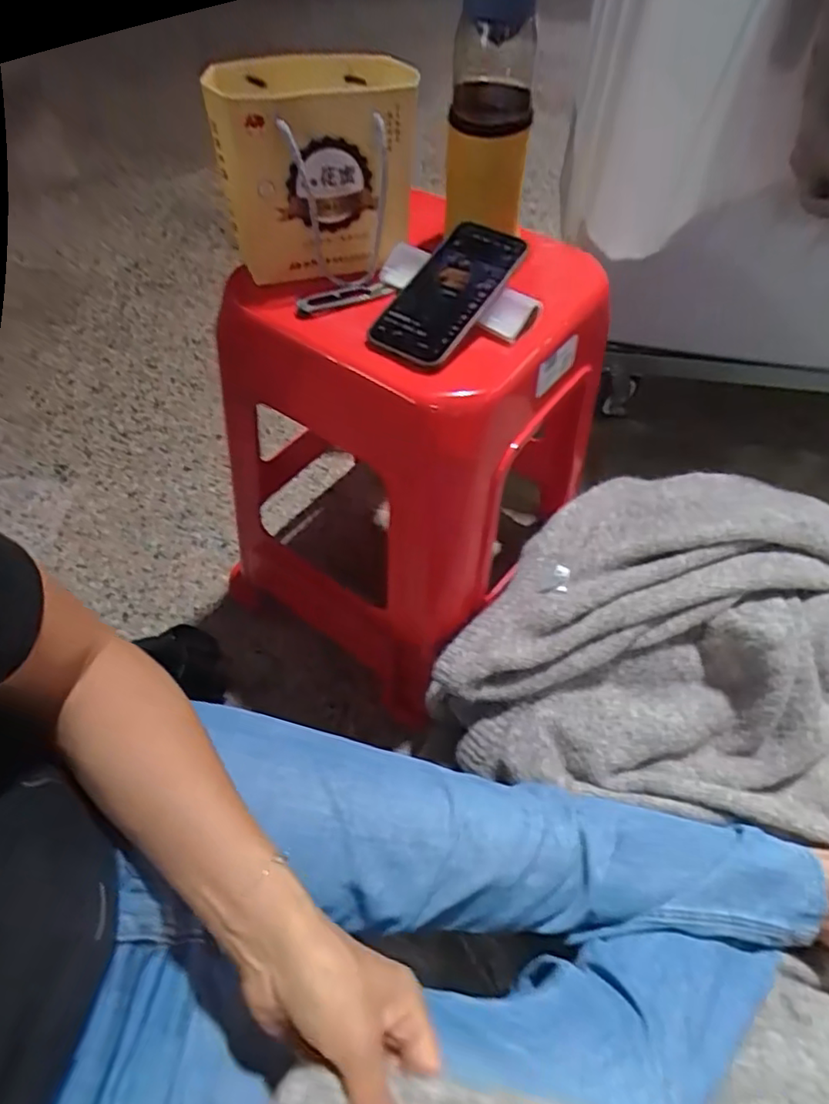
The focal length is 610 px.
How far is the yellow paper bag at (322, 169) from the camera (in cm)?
53.4
